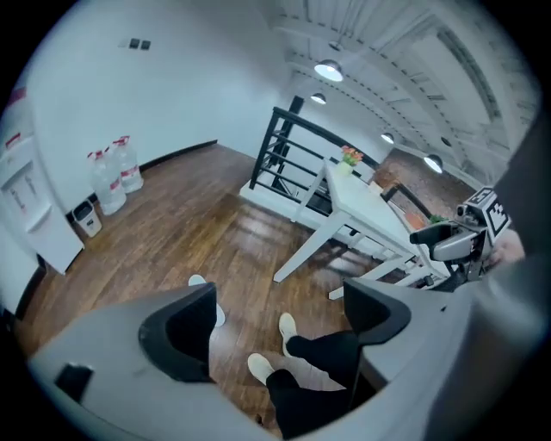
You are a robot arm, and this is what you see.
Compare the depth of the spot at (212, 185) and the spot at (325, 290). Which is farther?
spot at (212, 185)

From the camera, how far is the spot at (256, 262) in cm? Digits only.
101.7

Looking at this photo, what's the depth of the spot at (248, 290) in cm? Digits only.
83.5

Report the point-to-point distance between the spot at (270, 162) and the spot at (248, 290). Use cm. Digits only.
208.6

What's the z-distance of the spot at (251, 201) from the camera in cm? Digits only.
153.2

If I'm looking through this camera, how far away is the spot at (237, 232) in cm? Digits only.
114.4

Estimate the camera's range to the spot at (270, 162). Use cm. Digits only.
225.2

